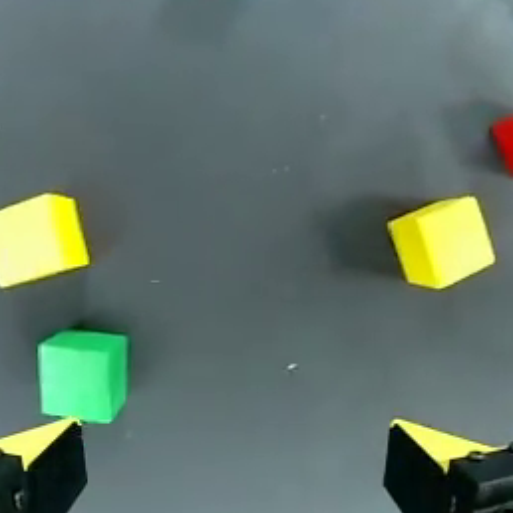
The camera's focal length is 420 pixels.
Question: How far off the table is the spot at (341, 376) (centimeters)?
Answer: 0.0 centimetres

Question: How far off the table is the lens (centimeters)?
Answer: 17.8 centimetres

